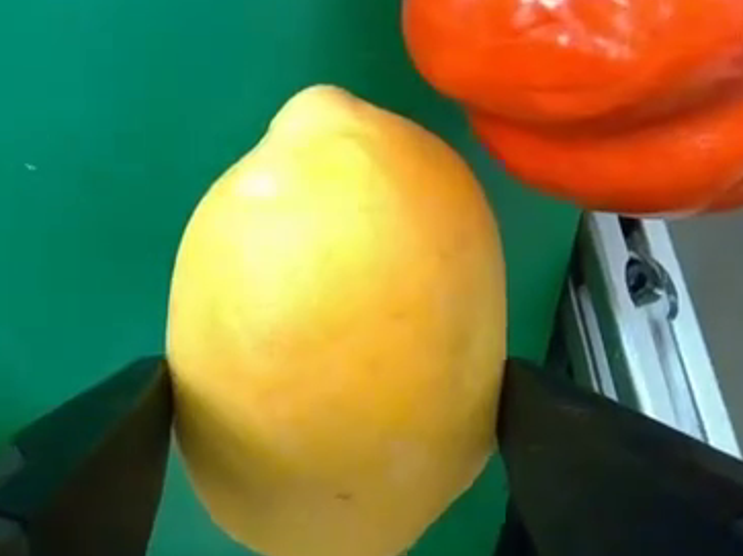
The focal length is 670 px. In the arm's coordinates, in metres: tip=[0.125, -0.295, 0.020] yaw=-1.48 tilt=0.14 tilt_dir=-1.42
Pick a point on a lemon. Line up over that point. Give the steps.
Lemon: pixel (336, 328)
Going straight down, the gripper lands at: (341, 392)
Offset right in the picture: about -0.005 m
Offset up in the picture: about 0.020 m
Picture right, in the arm's axes = (cos(yaw), sin(yaw)) = (cos(-1.48), sin(-1.48)) = (0.091, -0.996)
Picture up, in the arm's axes = (-sin(yaw), cos(yaw)) = (0.996, 0.091)
Move = offset right * picture right + offset up * picture up = -0.005 * (0.091, -0.996) + 0.020 * (0.996, 0.091) = (0.019, 0.007) m
New position = tip + move = (0.125, -0.295) + (0.019, 0.007) = (0.144, -0.288) m
Length of the move = sqrt(0.019^2 + 0.007^2) = 0.02025 m
Lined up to begin with (within 0.02 m)? 0.02025 >= 0.02, so no
